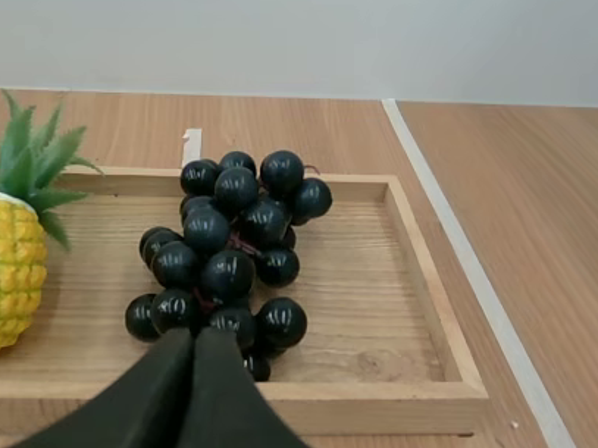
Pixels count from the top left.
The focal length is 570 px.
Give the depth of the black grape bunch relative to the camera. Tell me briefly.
Maybe 27.1 cm.

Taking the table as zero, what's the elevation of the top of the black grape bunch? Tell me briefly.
Its top is 6.3 cm up.

